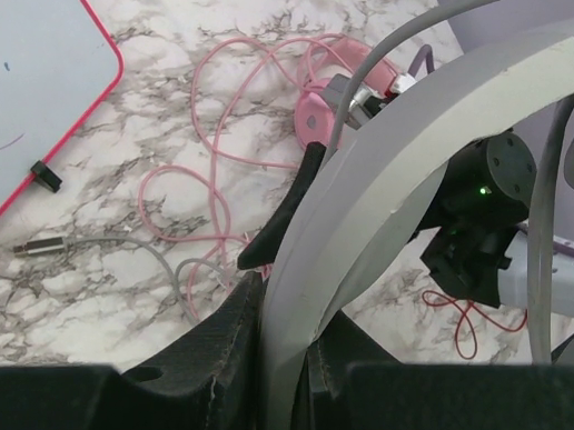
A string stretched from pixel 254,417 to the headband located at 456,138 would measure 7.0 cm.
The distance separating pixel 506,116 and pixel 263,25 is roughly 66.0 cm.
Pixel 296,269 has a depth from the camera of 9.3 cm.
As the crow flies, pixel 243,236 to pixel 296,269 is 49.6 cm.
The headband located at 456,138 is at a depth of 8.2 cm.
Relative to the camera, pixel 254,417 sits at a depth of 10.2 cm.
